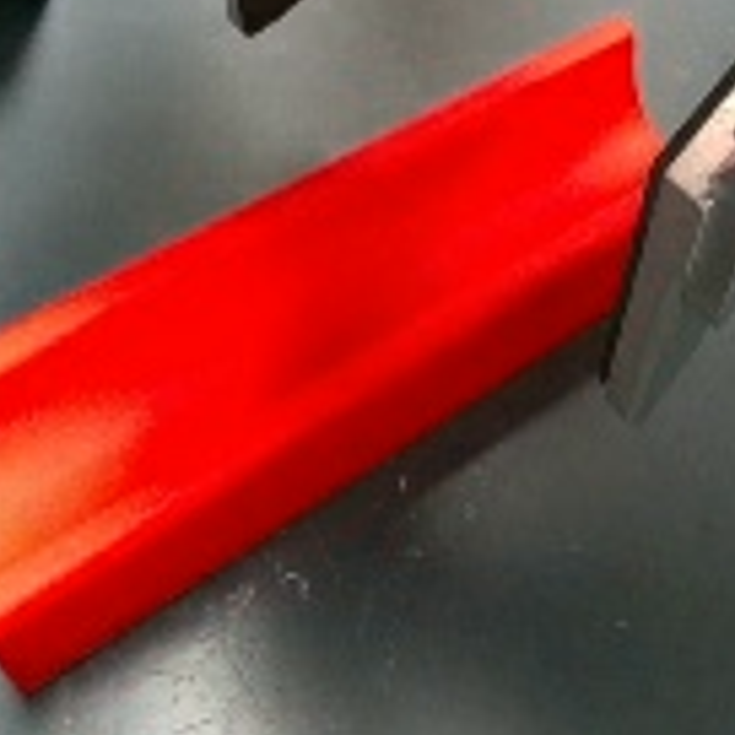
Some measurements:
Input: Verify: the surface at [651, 262] has smaller depth from the camera than the surface at [472, 375].
(A) Yes (B) No
Output: A
Input: Is the surface at [337, 645] located more distant from the camera compared to the surface at [310, 110]?
(A) No (B) Yes
Output: A
Input: what depth is the surface at [89, 505] at
(A) 14.5 centimeters (B) 29.9 centimeters
Output: A
Input: Measure how much further back the surface at [2, 105] is relative to the surface at [310, 505].
(A) 2.1 centimeters (B) 8.5 centimeters (C) 4.2 centimeters (D) 1.0 centimeters
Output: C
